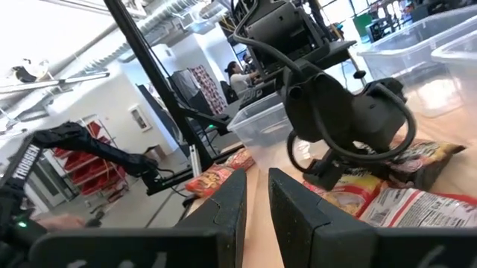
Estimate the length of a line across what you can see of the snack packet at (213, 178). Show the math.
Real size ~ 11.4 cm
Edges: (193, 193), (228, 167)
Size in pixels = sqrt((228 - 193)**2 + (193 - 167)**2) = 44 px
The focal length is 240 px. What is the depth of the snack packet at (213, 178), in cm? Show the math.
Depth = focal length * real size / size in pixels = 240 * 11.4 / 44 = 62.2 cm
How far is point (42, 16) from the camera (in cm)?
359.3
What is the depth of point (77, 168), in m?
5.247
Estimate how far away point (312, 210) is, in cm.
6.7
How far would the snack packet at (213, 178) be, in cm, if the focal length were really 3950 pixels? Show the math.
Depth = focal length * real size / size in pixels = 3950 * 11.4 / 44 = 1023.4 cm
